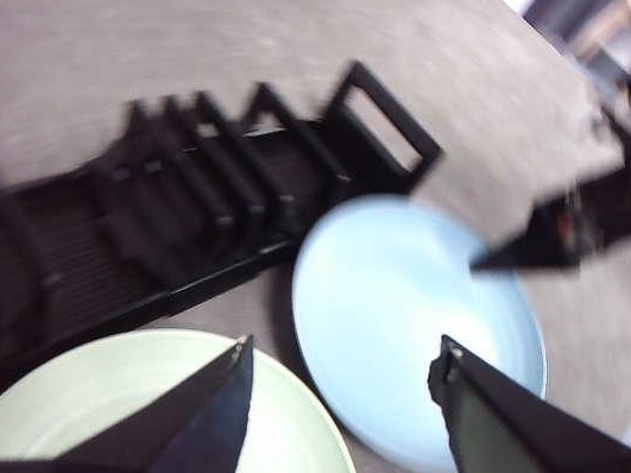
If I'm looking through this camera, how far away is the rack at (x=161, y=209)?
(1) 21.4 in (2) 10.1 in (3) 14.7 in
3
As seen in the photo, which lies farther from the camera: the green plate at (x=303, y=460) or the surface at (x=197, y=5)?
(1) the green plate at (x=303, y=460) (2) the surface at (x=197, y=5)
2
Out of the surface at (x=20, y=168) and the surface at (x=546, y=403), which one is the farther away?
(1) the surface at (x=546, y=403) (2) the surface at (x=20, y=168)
2
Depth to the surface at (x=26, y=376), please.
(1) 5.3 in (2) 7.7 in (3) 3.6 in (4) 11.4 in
4
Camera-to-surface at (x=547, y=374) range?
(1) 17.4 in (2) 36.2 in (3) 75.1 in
1
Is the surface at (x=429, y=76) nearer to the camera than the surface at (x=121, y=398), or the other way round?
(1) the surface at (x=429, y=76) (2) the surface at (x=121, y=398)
2
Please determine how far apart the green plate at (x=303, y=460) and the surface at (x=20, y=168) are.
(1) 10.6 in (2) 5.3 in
1
